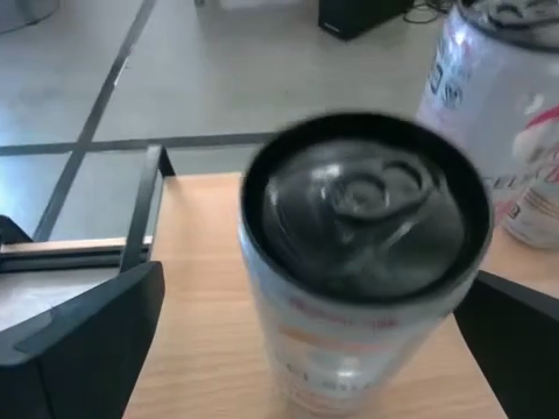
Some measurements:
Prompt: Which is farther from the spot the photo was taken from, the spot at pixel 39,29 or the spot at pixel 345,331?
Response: the spot at pixel 39,29

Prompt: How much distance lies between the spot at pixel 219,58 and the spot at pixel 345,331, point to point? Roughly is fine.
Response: 223 cm

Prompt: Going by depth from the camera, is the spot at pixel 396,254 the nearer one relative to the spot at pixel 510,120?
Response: yep

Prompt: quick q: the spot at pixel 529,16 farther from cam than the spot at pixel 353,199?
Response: yep

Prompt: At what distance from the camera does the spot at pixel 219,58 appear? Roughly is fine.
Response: 211 cm

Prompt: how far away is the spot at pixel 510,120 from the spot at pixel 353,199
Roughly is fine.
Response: 8 cm

